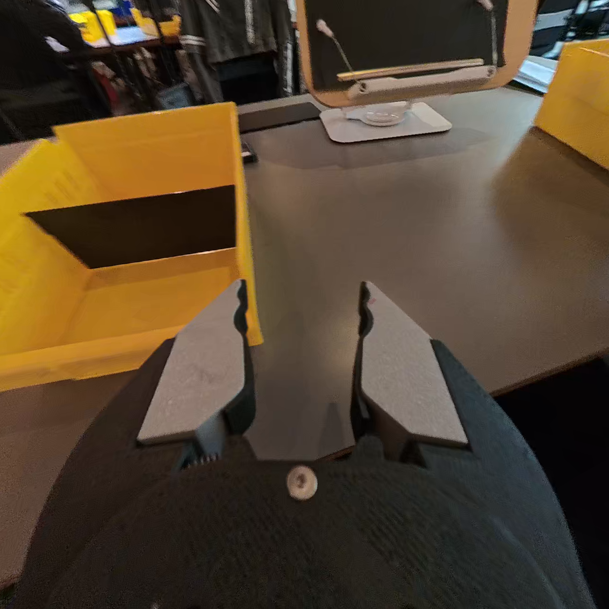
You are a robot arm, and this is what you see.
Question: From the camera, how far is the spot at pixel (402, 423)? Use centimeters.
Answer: 6.4 cm

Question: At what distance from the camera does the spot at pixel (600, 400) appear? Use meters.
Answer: 0.269 m

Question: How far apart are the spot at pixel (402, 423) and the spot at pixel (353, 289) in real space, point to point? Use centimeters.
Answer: 20.3 cm

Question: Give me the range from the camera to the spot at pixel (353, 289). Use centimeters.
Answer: 26.1 cm

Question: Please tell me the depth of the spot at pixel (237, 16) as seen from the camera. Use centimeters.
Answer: 133.5 cm

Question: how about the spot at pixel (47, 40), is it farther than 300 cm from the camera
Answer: nope

